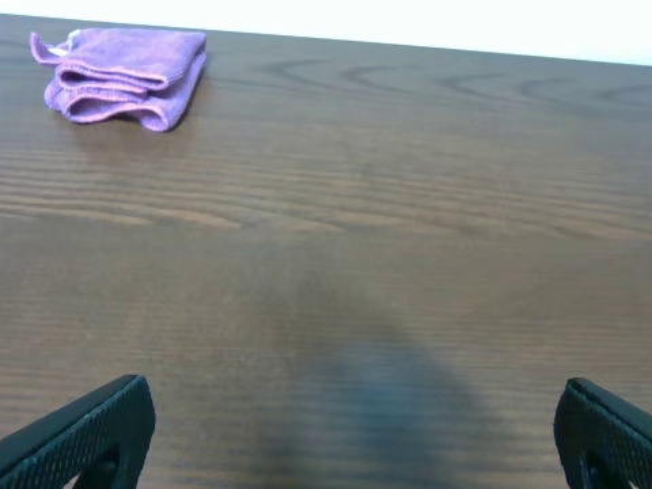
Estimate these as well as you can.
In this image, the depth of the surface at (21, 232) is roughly 12 inches.
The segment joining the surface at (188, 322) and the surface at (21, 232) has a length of 6 inches.
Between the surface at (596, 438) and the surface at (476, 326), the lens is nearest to the surface at (596, 438).
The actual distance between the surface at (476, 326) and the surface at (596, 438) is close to 8 inches.
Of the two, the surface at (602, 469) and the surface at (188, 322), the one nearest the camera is the surface at (602, 469).
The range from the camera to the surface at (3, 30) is 21 inches.
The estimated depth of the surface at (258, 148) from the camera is 15 inches.
